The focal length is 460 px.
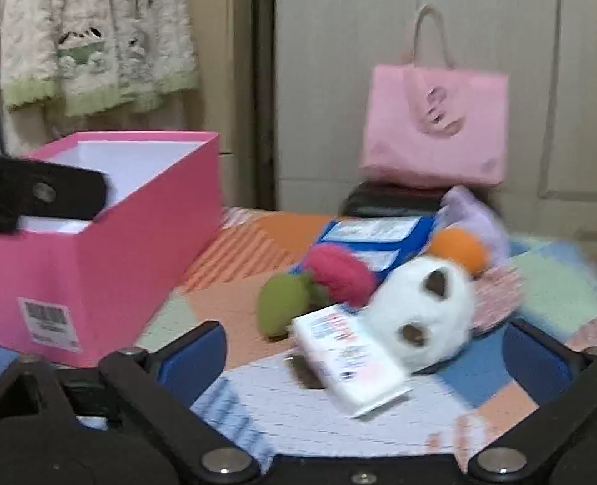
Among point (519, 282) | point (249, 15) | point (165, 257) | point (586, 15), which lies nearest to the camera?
point (519, 282)

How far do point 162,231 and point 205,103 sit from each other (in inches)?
40.53

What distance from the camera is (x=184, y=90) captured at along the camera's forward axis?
1326 millimetres

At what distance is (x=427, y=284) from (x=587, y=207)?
1071 mm

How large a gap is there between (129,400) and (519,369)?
95 mm

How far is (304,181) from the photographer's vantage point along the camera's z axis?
1.234 m

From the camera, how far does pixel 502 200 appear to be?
1.140 m

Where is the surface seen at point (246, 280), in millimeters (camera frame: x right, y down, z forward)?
(-50, 36, 442)

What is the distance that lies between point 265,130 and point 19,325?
983mm

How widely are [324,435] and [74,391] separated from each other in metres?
0.209

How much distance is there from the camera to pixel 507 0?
0.932 m

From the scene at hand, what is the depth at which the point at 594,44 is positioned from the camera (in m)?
0.917

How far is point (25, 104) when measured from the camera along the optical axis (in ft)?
2.761

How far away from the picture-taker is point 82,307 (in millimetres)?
284

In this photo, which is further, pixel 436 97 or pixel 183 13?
pixel 183 13

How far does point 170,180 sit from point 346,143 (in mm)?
827

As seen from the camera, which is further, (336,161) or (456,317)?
(336,161)

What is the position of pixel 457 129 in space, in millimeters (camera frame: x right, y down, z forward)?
(350, -251, 970)

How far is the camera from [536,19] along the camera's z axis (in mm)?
933

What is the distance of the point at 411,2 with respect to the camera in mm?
989

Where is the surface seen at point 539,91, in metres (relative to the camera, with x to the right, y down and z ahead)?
(0.592, -0.376, 1.004)

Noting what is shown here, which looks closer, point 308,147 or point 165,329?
point 165,329

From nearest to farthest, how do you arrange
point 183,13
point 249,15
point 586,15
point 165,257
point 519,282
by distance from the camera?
point 519,282 < point 165,257 < point 586,15 < point 183,13 < point 249,15
